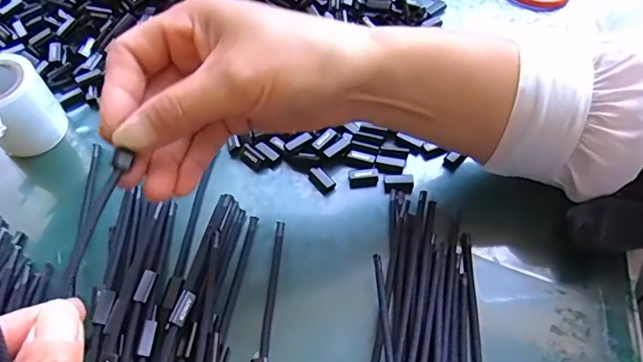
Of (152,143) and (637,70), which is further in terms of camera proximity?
(637,70)

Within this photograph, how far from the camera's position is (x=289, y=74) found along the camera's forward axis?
0.211 metres

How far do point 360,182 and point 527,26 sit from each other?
8.11 inches

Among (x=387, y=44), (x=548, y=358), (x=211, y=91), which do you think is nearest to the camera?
(x=211, y=91)

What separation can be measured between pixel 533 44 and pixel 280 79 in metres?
0.277

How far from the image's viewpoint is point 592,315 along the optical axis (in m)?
0.278

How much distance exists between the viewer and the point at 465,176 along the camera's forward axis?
325 mm

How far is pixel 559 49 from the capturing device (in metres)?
0.403

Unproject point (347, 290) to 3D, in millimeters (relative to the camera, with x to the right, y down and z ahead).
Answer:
(15, 65, 294)

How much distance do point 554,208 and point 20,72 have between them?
0.350 m

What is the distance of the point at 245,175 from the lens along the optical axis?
0.336 m

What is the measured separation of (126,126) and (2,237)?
16.4 cm

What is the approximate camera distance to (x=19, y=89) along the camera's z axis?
32.2 cm

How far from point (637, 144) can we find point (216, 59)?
208 millimetres

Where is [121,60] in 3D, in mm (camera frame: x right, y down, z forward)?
(-89, -54, 221)

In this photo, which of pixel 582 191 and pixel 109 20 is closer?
pixel 582 191

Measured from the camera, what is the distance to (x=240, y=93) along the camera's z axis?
0.210m

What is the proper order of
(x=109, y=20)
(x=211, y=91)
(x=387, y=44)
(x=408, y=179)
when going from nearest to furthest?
(x=211, y=91)
(x=387, y=44)
(x=408, y=179)
(x=109, y=20)

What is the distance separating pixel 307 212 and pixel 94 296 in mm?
134

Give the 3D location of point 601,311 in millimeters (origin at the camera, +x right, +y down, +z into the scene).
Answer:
(158, 73, 279)

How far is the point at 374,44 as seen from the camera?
0.744 feet

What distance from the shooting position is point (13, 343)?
17.8cm

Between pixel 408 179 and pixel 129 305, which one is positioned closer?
pixel 129 305
